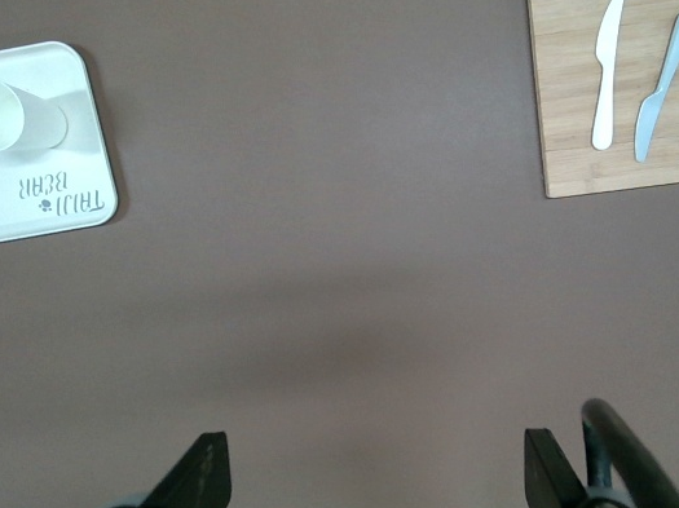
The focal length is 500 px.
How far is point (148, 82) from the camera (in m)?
0.60
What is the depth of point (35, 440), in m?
0.67
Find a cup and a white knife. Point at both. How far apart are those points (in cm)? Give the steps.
Cup: at (27, 123), depth ~ 56.7 cm
White knife: at (608, 32), depth ~ 56.7 cm
Gap in the image plane ~ 67.2 cm
Depth gap = 56.7 - 56.7 = 0.0 cm
Total distance = sqrt(gap in the image plane**2 + depth gap**2) = sqrt(67.2**2 + 0.0**2) = 67.2 cm
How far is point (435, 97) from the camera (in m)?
0.60
